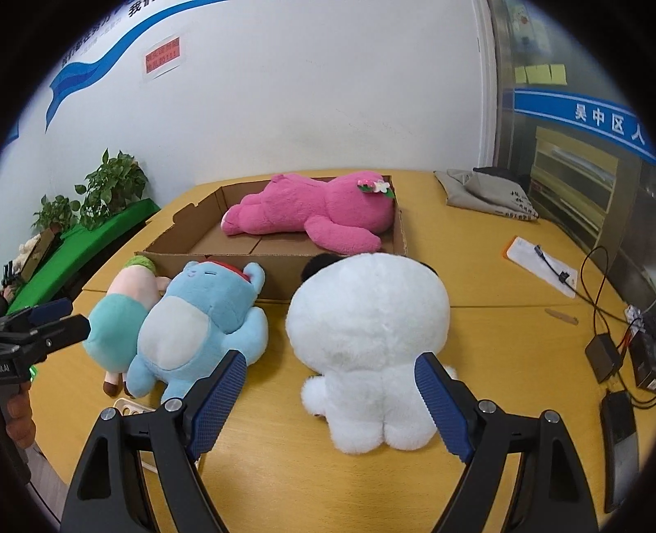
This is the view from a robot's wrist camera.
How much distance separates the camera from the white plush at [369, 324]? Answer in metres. 0.184 m.
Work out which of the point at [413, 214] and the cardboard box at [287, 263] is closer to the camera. The cardboard box at [287, 263].
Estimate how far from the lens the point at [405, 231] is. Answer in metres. 0.514 m.
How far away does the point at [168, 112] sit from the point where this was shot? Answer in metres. 0.809 m.
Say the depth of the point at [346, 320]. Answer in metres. 0.187 m.
